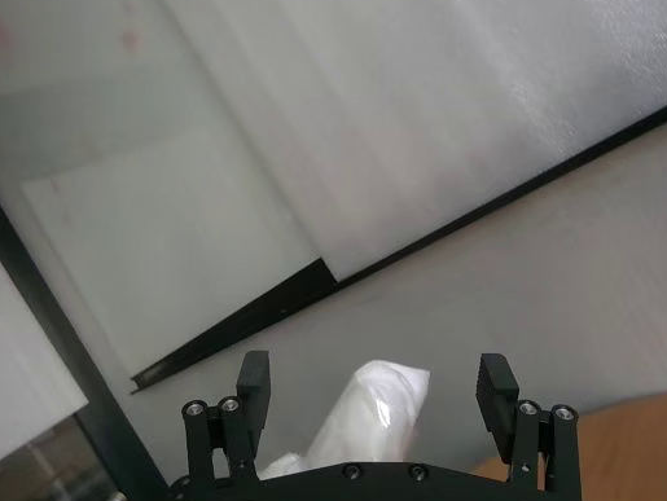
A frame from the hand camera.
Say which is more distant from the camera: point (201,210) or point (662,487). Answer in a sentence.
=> Checking point (201,210) against point (662,487), the farther from the camera turns out to be point (201,210).
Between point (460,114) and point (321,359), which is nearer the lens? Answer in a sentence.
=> Of point (321,359) and point (460,114), the one in front from the camera's view is point (460,114).
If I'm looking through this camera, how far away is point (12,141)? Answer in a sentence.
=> The depth of point (12,141) is 158.9 cm.
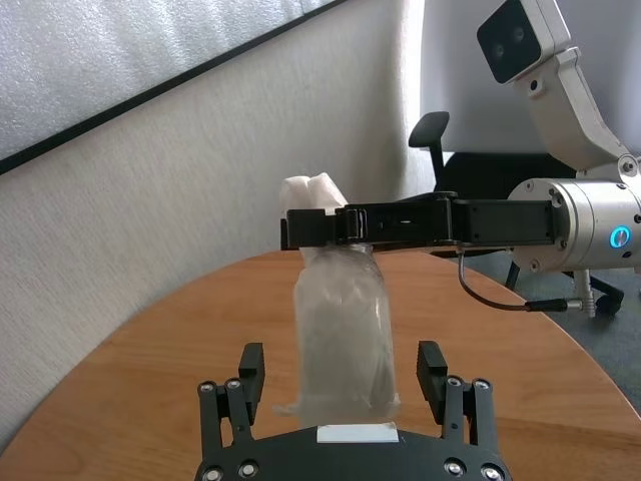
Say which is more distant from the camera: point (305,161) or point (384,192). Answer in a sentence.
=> Checking point (305,161) against point (384,192), the farther from the camera turns out to be point (384,192).
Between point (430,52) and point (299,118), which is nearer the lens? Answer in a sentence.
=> Of point (299,118) and point (430,52), the one in front from the camera's view is point (299,118).
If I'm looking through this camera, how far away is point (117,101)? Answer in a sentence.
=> The depth of point (117,101) is 45.6 cm.
